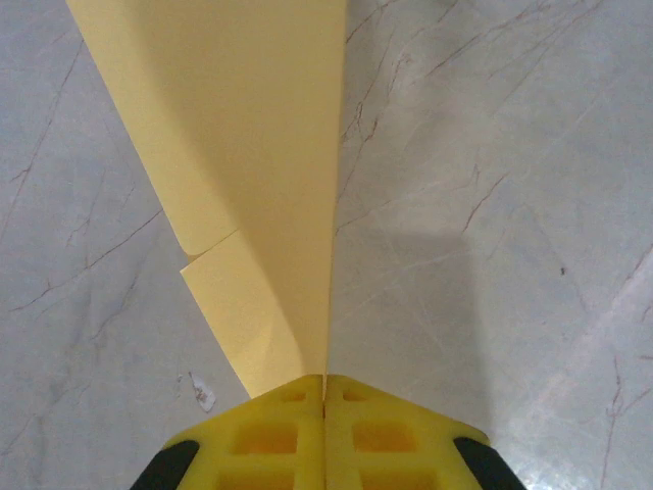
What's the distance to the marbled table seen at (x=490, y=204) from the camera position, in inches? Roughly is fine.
Roughly 4 inches.
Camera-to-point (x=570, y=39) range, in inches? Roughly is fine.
Roughly 4 inches.
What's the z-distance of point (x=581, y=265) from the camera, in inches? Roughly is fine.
Roughly 4 inches.
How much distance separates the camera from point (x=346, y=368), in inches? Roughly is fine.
Roughly 4 inches.
